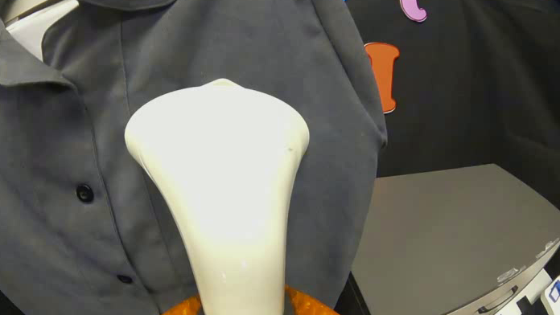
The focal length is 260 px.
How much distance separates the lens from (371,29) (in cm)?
89.3

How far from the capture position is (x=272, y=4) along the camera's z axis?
17.3 cm

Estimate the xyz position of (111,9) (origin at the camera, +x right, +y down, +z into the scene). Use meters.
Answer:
(-0.114, -0.130, 0.132)

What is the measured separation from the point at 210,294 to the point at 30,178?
7.35 inches

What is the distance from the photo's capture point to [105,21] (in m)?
0.137

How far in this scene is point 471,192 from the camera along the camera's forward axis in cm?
45.6

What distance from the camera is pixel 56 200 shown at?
6.00 inches

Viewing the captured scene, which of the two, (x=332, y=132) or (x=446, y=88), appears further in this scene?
(x=446, y=88)

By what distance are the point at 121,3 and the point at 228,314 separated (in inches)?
8.93

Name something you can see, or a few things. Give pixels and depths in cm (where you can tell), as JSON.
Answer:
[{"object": "white garment steamer", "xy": [227, 190]}, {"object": "grey shirt", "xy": [46, 174], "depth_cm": 14.6}]

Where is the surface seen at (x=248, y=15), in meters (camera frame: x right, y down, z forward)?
(-0.020, -0.124, 0.171)

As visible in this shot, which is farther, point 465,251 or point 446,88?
point 446,88

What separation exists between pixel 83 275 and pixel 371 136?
29.5 cm

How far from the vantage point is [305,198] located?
8.13 inches

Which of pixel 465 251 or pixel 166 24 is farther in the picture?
pixel 465 251

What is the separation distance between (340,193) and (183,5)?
20.8 centimetres

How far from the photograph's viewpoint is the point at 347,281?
27.6cm

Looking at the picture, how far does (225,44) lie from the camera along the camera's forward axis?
173 mm
